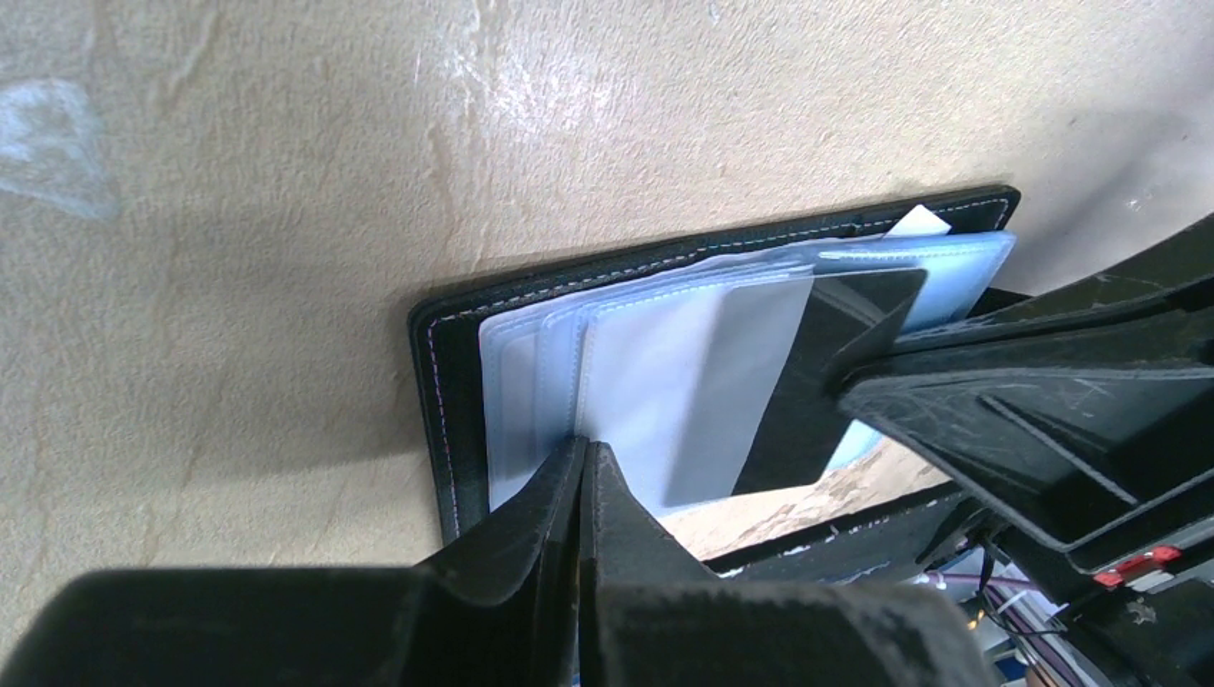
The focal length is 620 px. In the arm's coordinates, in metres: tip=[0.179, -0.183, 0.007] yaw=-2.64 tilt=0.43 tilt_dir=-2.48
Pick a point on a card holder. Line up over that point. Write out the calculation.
Card holder: pixel (448, 315)
Spot straight below the gripper: (570, 423)
Gap right in the picture ≈ -0.023 m
Gap up in the picture ≈ 0.048 m
Picture right, in the arm's axes = (cos(yaw), sin(yaw)) = (cos(-2.64), sin(-2.64)) = (-0.877, -0.481)
Picture up, in the arm's axes = (-sin(yaw), cos(yaw)) = (0.481, -0.877)
Move = gap right × picture right + gap up × picture up = -0.023 × (-0.877, -0.481) + 0.048 × (0.481, -0.877) = (0.043, -0.031) m
New position = tip + move = (0.179, -0.183) + (0.043, -0.031) = (0.222, -0.214) m
Length of the move = √(0.043² + (-0.031)²) = 0.053 m
Lined up before the move (within 0.02 m)? 0.053 ≥ 0.02, so no
